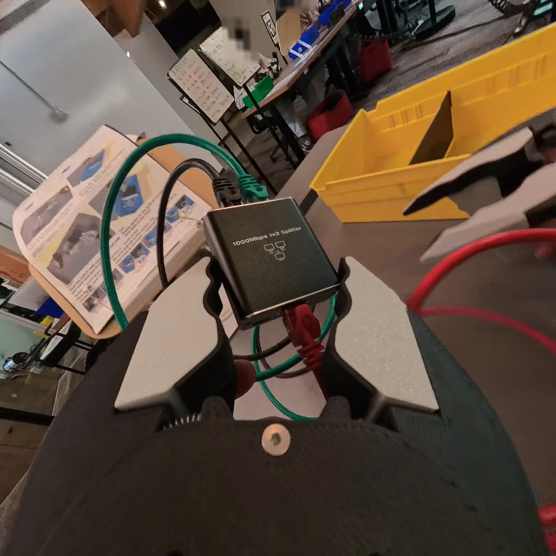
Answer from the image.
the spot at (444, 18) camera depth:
8.0 feet
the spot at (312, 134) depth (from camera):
8.6 feet
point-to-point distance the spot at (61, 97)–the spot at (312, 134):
11.5 feet
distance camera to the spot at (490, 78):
1.0 feet
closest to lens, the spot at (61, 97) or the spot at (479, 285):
the spot at (479, 285)
